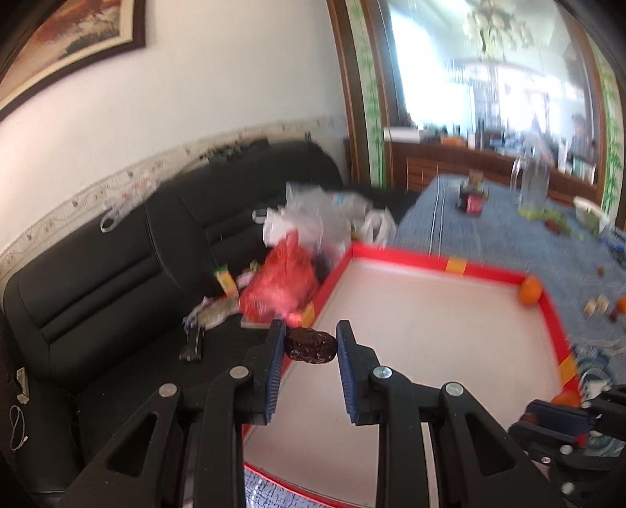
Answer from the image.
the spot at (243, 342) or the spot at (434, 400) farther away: the spot at (243, 342)
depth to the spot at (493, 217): 40.1 centimeters
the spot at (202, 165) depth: 94.0 centimeters
